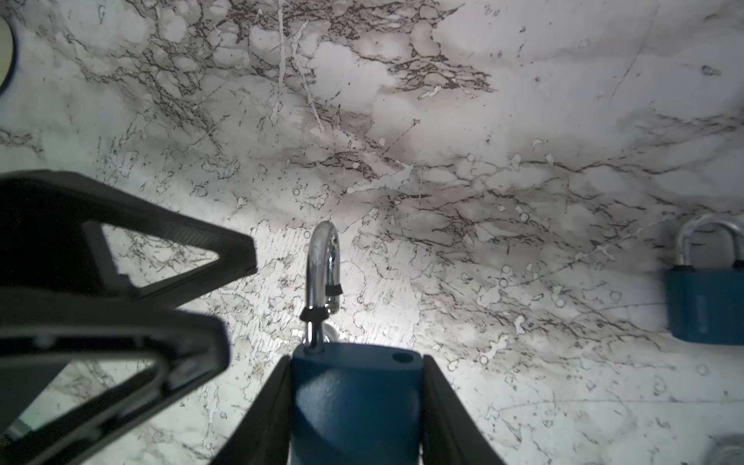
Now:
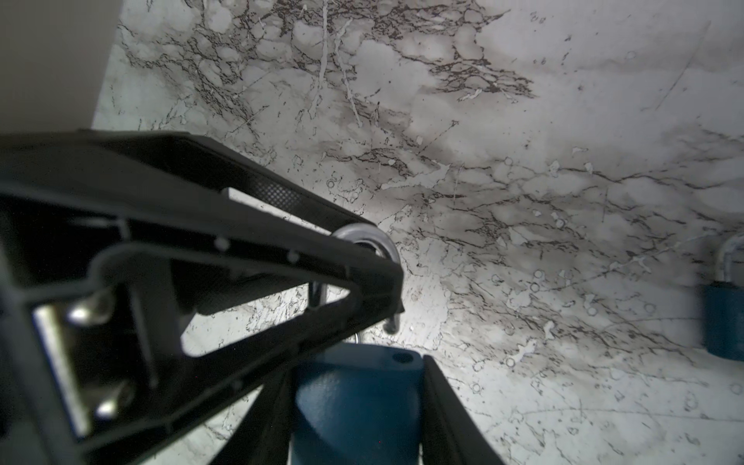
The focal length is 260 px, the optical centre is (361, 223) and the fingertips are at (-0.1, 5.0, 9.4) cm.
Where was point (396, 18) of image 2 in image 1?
[351, 17]
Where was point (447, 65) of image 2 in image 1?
[405, 63]
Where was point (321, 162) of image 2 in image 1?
[286, 170]
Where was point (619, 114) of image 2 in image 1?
[576, 103]
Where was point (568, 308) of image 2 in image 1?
[537, 301]
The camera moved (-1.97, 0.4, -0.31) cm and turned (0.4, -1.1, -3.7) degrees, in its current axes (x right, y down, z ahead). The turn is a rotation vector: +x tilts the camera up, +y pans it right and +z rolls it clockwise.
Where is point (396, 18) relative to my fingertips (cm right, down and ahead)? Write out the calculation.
Match in image 1: (351, 17)
Lens distortion: small
Without the rotation = (351, 17) rotated by (-0.4, 1.1, 3.7) degrees = (369, 20)
Parallax in x = 369 − 396 = -27 px
Pixels from centre = 369 − 361 = 8 px
Depth = (focal length × move right − pixels from centre × move ahead) ÷ parallax = (260 × (-1.97) − 8 × (-0.31)) ÷ (-27) = (-512.2 − (-2.48)) ÷ (-27) = -509.72 ÷ (-27) = 18.9 cm
Right of the camera ≈ 2.6 cm
Down from the camera ≈ -14.0 cm
From the fingertips = (right, down, depth) − fingertips = (2.6, -14.0, 18.9) − (-0.1, 5.0, 9.4) = (2.7, -19.0, 9.5) cm
Would the fingertips close on that exact spot? no
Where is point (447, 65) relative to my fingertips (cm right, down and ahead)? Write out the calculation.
Match in image 1: (405, 63)
Lens distortion: small
Without the rotation = (405, 63) rotated by (-0.4, 1.1, 3.7) degrees = (420, 68)
Parallax in x = 420 − 447 = -27 px
Pixels from centre = 420 − 361 = 59 px
Depth = (focal length × move right − pixels from centre × move ahead) ÷ parallax = (260 × (-1.97) − 59 × (-0.31)) ÷ (-27) = (-512.2 − (-18.29)) ÷ (-27) = -493.91 ÷ (-27) = 18.3 cm
Right of the camera ≈ 6.1 cm
Down from the camera ≈ -10.4 cm
From the fingertips = (right, down, depth) − fingertips = (6.1, -10.4, 18.3) − (-0.1, 5.0, 9.4) = (6.2, -15.4, 8.9) cm
Would the fingertips close on that exact spot? no
